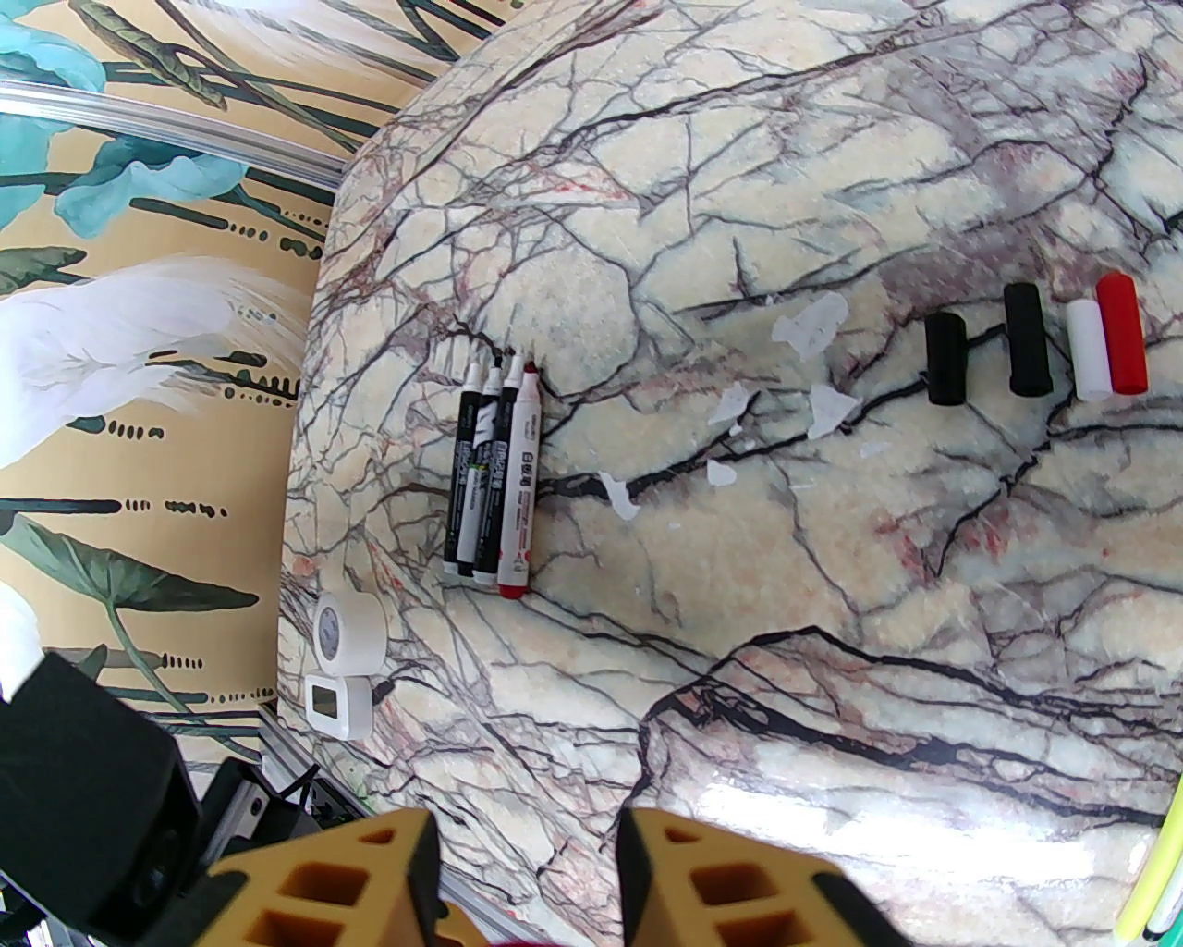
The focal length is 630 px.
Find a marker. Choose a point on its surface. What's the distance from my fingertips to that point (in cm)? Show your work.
Where the fingertips would meet: pixel (548, 788), depth: about 9.0 cm
Marker: pixel (528, 409), depth: about 33.8 cm
Ahead = object depth - fingertip depth = 33.8 - 9.0 = 24.8 cm
Right of the fingertips: about -0.5 cm
Down from the fingertips: about -8.7 cm
Straight-line distance = sqrt(ahead^2 + right^2 + down^2) = sqrt(24.8^2 + (-0.5)^2 + (-8.7)^2) = 26.3 cm
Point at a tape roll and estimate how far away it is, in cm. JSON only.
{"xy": [351, 620], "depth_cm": 44.0}
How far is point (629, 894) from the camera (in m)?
0.076
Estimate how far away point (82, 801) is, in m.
0.063
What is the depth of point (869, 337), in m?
0.207
